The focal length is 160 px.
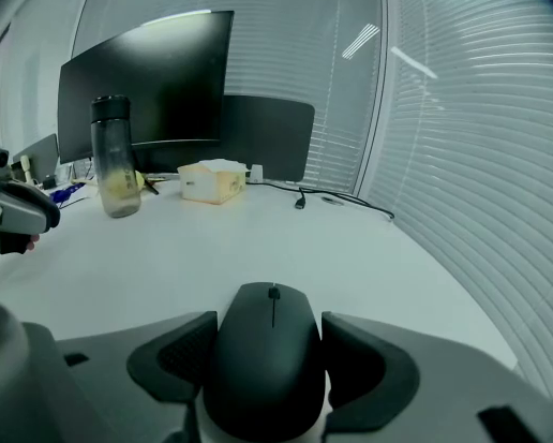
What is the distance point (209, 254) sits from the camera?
0.17 meters

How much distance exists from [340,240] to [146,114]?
1.698 feet

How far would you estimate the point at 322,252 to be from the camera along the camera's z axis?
0.21 m

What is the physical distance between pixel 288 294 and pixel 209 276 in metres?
0.08

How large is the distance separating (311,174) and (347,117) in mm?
234

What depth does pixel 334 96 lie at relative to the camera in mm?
451

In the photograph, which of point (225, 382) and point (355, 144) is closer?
point (225, 382)

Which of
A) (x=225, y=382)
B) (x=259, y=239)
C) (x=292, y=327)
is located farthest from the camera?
(x=259, y=239)

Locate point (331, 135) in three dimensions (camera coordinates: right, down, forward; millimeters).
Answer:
(187, -290, 508)

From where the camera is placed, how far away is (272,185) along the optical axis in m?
0.48

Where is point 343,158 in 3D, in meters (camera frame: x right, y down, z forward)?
(0.237, -0.225, 0.541)

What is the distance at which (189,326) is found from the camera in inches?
2.44

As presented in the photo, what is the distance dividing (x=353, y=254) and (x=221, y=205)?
249 mm

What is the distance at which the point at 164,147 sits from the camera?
0.34 metres

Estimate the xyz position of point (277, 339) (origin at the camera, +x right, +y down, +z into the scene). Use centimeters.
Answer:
(0.1, 6.2, 7.3)

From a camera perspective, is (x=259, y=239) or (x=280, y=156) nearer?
(x=259, y=239)

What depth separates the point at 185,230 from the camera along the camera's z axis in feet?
0.70

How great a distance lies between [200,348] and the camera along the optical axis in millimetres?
63

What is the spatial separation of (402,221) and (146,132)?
27.96 inches

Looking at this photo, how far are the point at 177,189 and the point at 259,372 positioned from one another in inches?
17.07

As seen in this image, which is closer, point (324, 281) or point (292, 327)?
point (292, 327)

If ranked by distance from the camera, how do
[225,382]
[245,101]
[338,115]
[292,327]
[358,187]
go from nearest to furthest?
[225,382] → [292,327] → [245,101] → [338,115] → [358,187]

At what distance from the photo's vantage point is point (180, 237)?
19.6 cm
